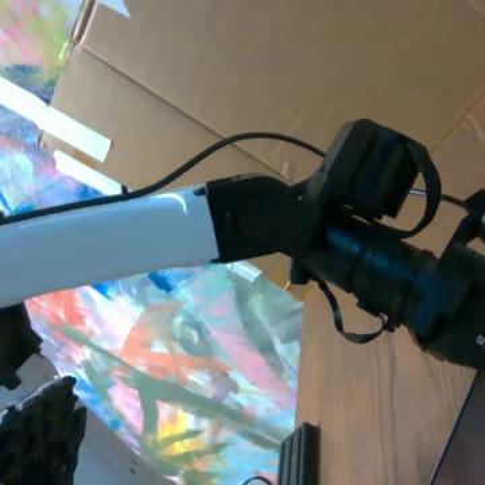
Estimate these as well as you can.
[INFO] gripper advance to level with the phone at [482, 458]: 16.3 centimeters
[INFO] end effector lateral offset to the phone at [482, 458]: right: 15.8 centimeters
